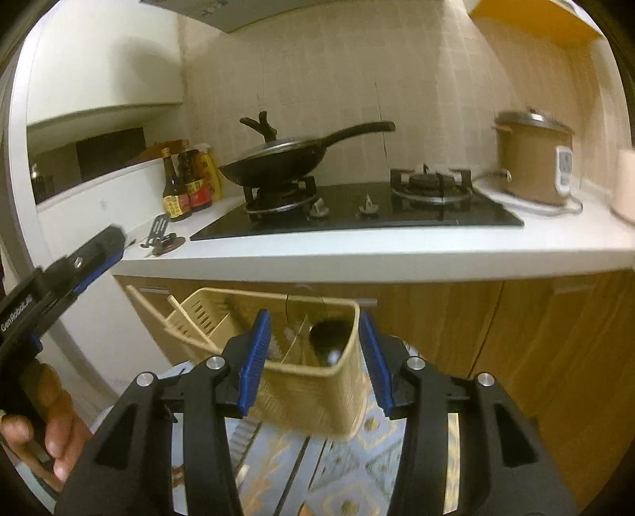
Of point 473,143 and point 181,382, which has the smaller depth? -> point 181,382
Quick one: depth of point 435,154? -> 74.5 cm
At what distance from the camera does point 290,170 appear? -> 56.5 cm
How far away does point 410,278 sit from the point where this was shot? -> 34.2 cm
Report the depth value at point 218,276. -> 43.5 cm
